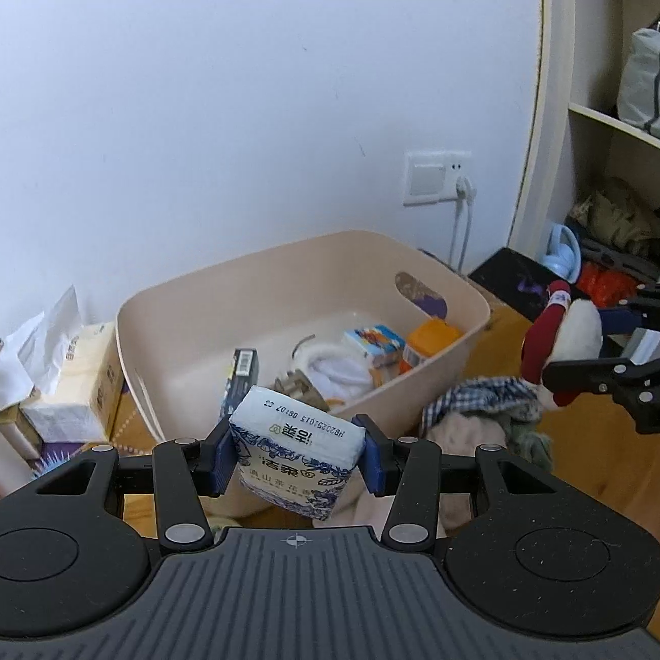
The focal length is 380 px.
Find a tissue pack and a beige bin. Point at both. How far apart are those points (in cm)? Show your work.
Tissue pack: at (297, 455), depth ≈ 11.8 cm
Beige bin: at (181, 328), depth ≈ 37.0 cm
Offset across the image ≈ 12.4 cm
Depth offset = 37.0 − 11.8 = 25.2 cm
Straight-line distance = √(offset across the image² + depth offset²) = √(12.4² + 25.2²) = 28.1 cm
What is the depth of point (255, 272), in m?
0.386
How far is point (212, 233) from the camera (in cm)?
44.3
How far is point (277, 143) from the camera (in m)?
0.415
